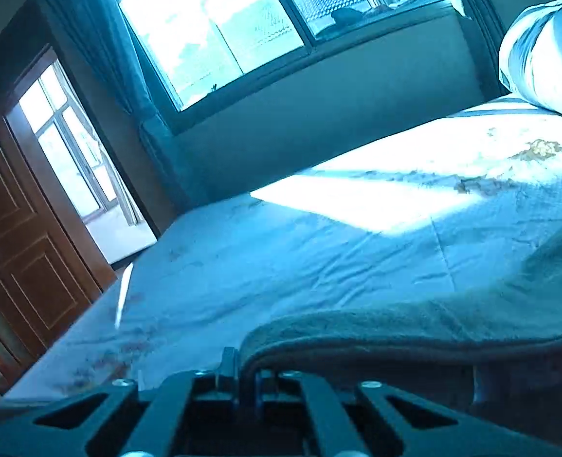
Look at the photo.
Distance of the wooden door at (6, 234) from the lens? 1.84 m
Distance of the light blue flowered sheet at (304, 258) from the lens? 0.62 m
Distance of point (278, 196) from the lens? 1.11 m
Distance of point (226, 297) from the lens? 0.62 m
